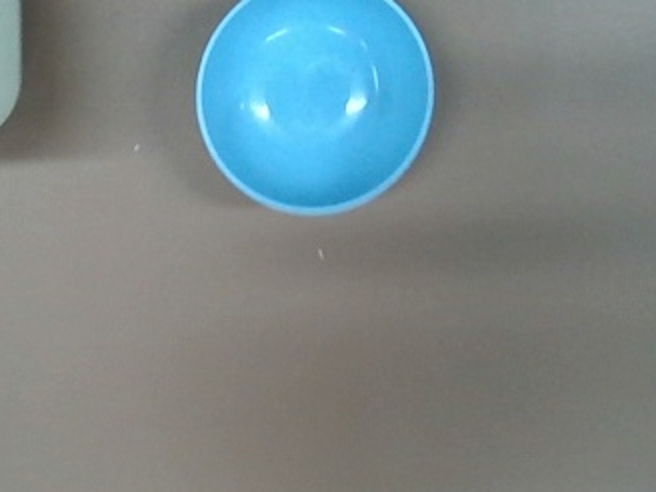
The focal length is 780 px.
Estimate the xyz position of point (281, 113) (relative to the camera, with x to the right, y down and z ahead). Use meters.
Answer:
(-0.030, -0.082, 0.479)

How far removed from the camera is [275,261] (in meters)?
0.527

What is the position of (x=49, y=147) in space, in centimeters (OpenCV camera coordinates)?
(-18.2, -6.5, 48.9)

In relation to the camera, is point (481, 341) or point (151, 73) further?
point (481, 341)

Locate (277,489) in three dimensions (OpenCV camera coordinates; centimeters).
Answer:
(-3.9, 18.1, 57.1)

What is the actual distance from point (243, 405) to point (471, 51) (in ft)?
0.934

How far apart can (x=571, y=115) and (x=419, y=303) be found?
158 millimetres

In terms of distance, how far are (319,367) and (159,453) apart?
0.439 ft

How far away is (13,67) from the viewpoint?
1.439ft

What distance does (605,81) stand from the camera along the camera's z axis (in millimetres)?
521

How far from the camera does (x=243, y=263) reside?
525 millimetres

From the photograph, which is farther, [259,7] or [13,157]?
[13,157]

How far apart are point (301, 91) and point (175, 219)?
12.0 cm

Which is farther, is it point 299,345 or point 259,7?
point 299,345

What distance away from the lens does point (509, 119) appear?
20.50 inches

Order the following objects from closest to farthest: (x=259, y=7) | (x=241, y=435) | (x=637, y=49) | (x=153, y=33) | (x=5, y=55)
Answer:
(x=5, y=55)
(x=259, y=7)
(x=153, y=33)
(x=637, y=49)
(x=241, y=435)

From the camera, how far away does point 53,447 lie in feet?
1.780

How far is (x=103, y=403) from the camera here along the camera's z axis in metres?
0.538

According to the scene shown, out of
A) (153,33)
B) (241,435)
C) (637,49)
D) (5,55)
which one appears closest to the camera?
(5,55)

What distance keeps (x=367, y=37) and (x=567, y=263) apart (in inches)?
8.34

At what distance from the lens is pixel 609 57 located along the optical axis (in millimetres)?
517

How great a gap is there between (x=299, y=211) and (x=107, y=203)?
134 mm

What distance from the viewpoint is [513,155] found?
0.527 meters
